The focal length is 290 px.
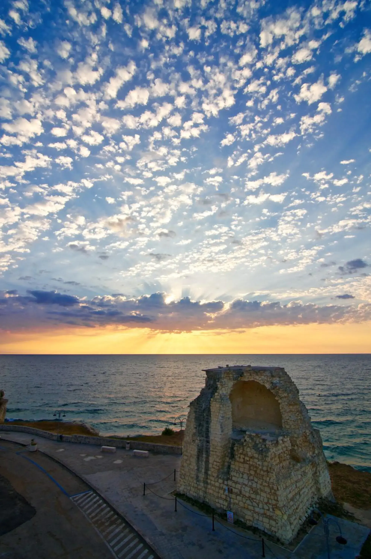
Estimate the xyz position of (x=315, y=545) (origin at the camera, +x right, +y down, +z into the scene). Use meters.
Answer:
(6.05, 12.42, 13.52)

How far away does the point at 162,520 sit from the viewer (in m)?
15.4

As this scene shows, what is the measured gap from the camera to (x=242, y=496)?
14.9 meters

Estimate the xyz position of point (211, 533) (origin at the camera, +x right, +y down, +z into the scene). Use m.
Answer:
(1.31, 12.59, 14.33)

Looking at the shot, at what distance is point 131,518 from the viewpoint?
615 inches

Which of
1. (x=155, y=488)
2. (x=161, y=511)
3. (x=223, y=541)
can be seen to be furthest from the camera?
(x=155, y=488)

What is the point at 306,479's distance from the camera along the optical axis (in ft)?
52.3

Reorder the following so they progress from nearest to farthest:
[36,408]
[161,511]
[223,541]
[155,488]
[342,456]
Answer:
[223,541], [161,511], [155,488], [342,456], [36,408]

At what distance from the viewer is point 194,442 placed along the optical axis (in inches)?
684

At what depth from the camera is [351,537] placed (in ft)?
46.4

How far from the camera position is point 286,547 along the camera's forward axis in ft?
43.4

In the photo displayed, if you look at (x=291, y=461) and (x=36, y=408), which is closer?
(x=291, y=461)

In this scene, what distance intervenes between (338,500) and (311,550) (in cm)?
707

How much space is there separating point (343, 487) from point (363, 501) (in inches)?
119

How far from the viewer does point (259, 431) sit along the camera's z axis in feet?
56.2

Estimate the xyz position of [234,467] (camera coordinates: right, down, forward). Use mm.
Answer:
(2623, 10031, 15398)

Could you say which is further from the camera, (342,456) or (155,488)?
(342,456)

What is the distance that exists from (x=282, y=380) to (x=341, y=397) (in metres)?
67.9

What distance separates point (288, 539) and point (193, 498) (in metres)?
5.79

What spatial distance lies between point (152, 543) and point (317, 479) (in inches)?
390

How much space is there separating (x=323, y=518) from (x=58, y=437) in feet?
84.9

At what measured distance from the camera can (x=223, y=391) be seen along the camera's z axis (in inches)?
677

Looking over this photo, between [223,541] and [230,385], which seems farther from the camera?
[230,385]
